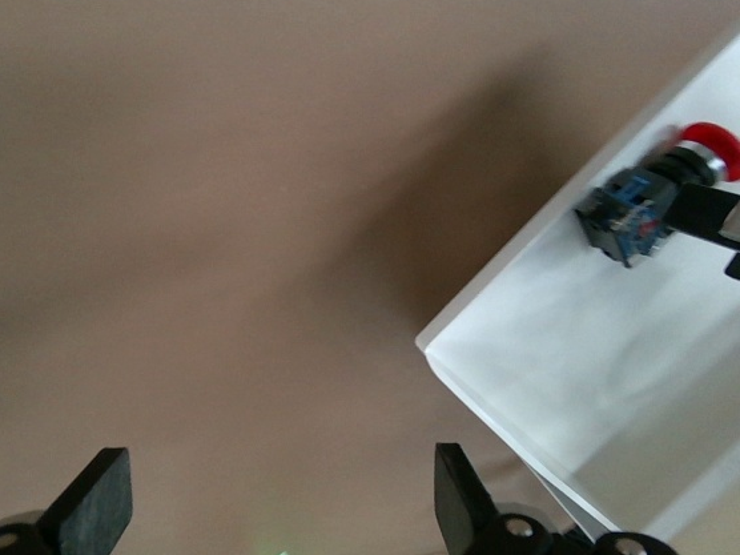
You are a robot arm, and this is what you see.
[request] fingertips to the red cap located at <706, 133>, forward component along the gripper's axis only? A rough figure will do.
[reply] ~12 cm
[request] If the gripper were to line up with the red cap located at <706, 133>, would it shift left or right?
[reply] Right
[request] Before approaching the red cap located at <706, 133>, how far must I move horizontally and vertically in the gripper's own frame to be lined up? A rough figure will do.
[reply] Right 22 cm / up 12 cm
